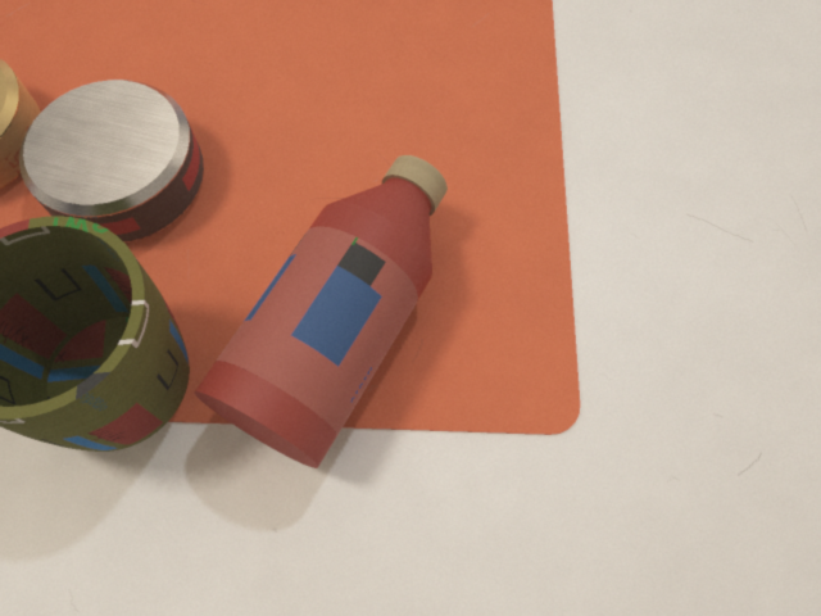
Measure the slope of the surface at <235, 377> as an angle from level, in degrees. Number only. 19
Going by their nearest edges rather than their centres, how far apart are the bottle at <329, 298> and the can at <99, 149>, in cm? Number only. 7.7
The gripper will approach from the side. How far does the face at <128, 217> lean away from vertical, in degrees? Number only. 0
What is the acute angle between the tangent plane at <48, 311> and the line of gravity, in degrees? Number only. 6
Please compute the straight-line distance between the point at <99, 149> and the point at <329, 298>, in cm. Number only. 15.6
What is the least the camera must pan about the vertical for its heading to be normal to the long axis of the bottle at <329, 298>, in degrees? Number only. 61
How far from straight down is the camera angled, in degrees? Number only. 24
